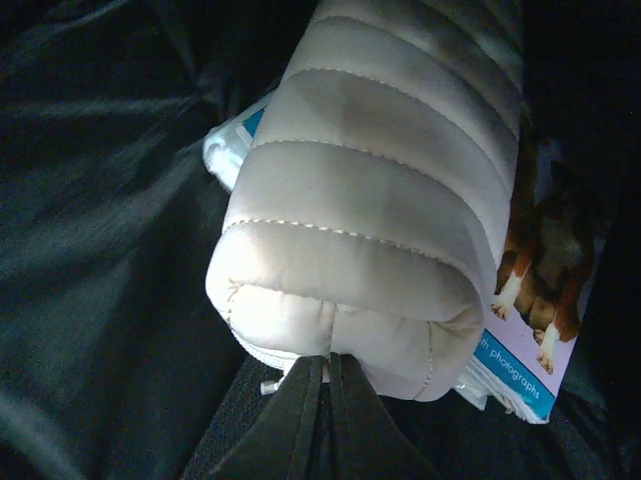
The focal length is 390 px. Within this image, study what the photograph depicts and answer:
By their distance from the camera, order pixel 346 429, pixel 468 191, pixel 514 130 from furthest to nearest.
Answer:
1. pixel 514 130
2. pixel 468 191
3. pixel 346 429

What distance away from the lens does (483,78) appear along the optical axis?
0.127 metres

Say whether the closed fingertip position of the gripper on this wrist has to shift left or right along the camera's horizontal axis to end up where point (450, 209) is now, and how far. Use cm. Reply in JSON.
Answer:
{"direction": "right", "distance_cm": 3.2}

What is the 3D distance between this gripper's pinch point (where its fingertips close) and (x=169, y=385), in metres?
0.057

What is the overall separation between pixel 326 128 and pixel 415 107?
28mm

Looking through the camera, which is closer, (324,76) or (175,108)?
(324,76)

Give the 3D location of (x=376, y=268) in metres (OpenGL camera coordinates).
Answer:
(0.012, -0.006, -0.087)

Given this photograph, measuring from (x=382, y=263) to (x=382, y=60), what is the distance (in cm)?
6.2

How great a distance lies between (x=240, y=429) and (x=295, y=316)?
0.205 ft

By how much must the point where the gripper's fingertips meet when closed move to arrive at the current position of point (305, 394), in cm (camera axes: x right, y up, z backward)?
(-0.4, 0.5, 2.4)

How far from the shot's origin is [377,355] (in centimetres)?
8.8

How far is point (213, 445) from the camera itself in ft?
0.398

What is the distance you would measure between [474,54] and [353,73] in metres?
0.047

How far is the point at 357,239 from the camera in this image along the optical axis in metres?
0.089

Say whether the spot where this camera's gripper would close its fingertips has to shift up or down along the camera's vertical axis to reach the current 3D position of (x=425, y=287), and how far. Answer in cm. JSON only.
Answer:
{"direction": "up", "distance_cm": 2.3}

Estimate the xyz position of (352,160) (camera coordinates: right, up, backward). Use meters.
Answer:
(0.008, 0.020, -0.099)

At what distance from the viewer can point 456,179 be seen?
106mm

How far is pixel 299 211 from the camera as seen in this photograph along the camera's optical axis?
0.303 feet

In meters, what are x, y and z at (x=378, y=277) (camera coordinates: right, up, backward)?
(0.012, -0.008, -0.086)

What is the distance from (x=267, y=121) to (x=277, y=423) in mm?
82

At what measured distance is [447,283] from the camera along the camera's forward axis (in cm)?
9.1

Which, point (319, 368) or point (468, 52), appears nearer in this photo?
point (319, 368)

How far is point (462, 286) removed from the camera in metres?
0.093

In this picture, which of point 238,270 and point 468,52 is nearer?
point 238,270

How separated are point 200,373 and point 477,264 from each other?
0.302 ft

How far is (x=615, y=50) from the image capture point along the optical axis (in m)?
0.212

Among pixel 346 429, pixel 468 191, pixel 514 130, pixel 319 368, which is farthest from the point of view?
pixel 514 130
